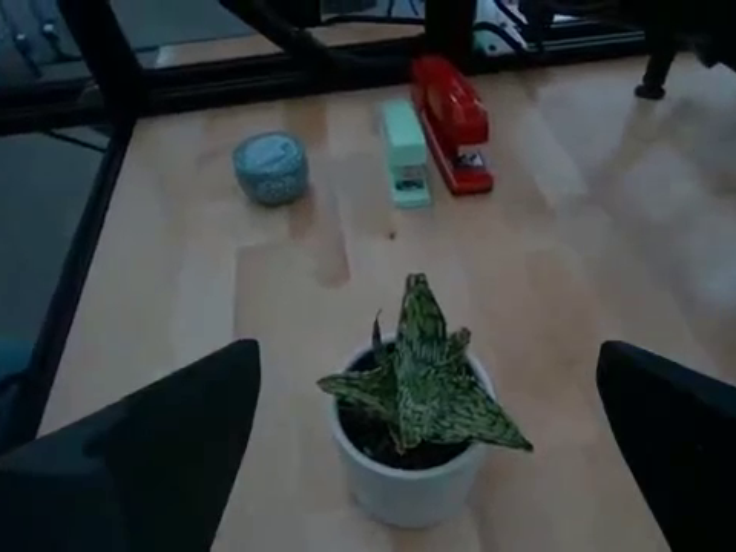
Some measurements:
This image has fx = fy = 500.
[request] How far does the camera sit from the potted plant at (411, 402)?
[reply] 20.3 cm.
[request] What's the length of the vector from the surface at (468, 261) to the potted plant at (411, 402)?
[reply] 19.1 cm.
[request] What's the z-distance of the surface at (175, 178) from the camera?
[reply] 47.1 cm.
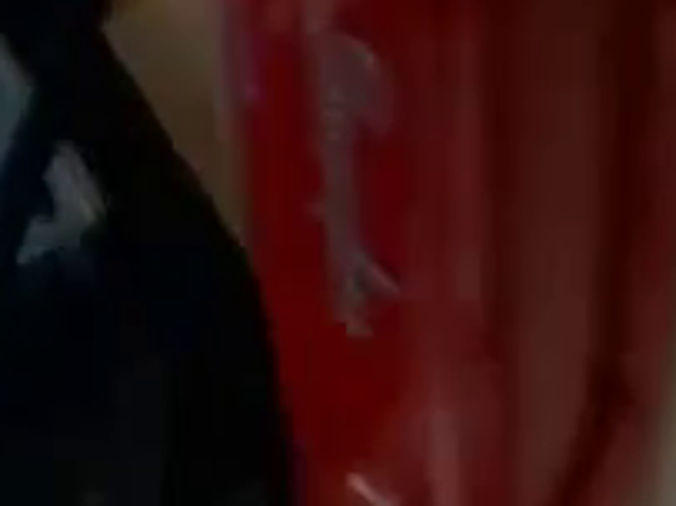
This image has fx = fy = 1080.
[request] How far does the camera sit from the red stapler at (457, 174)?
[reply] 11.0 cm.
[request] What's the length of the vector from the red stapler at (457, 174) to the surface at (104, 61)?
[reply] 10.5 cm.
[request] What's the z-distance of the surface at (674, 357) from the camera?
[reply] 16.8 cm.
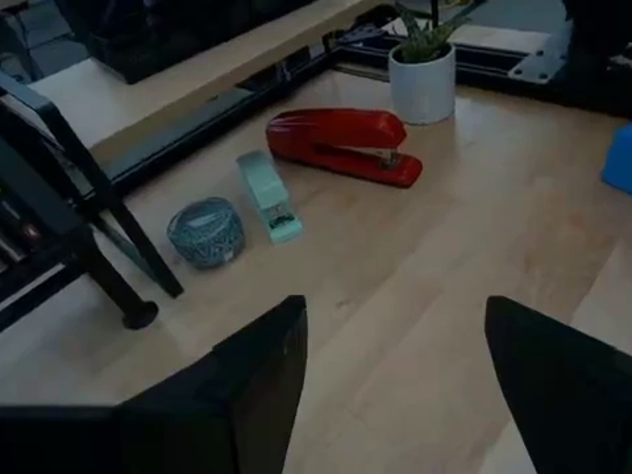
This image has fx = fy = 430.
[request] How far does the camera sit from the red stapler at (344, 142)?
[reply] 43.0 cm.
[request] What's the length of the vector from the surface at (211, 325) to the white plant pot at (423, 80)?
[reply] 33.0 cm.
[request] What's the z-distance of the small green stapler at (267, 198) from the camera?
[reply] 38.0 cm.
